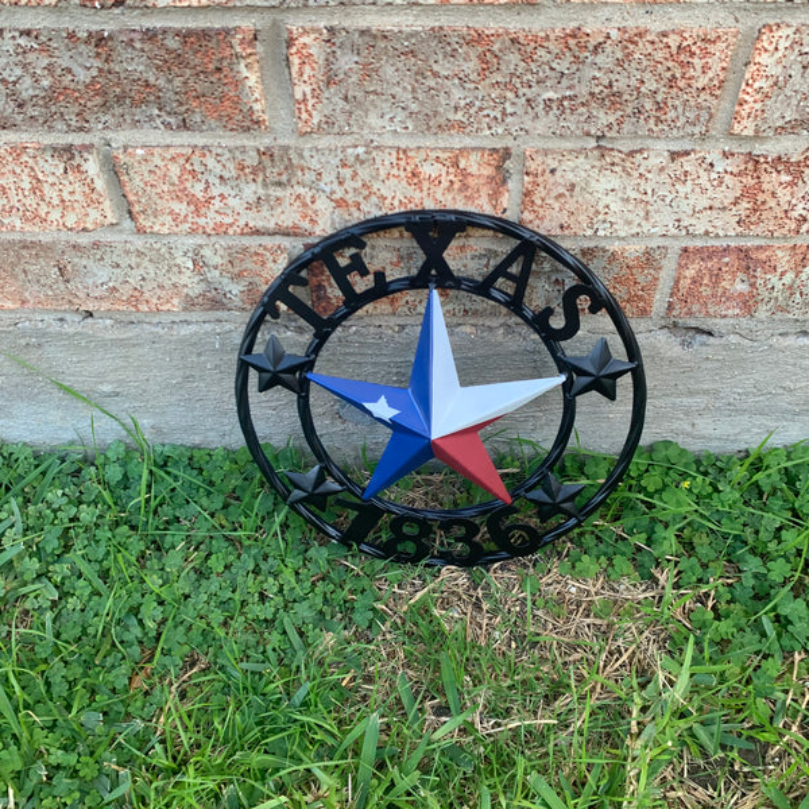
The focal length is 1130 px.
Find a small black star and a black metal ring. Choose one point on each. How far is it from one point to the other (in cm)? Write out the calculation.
Small black star: at (597, 371), depth ≈ 82.2 cm
Black metal ring: at (422, 279), depth ≈ 83.0 cm
Difference in the image plane ≈ 14.4 cm
Depth difference = 83.0 - 82.2 = 0.8 cm
Total distance = √(difference in the image plane² + depth difference²) = √(14.4² + 0.8²) = 14.4 cm
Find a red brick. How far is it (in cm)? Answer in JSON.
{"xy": [507, 80], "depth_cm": 78.0}
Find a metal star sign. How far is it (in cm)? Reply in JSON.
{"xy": [438, 393], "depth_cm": 81.6}
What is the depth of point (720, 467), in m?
0.958
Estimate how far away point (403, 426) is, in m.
0.821
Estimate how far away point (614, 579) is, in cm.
89.2
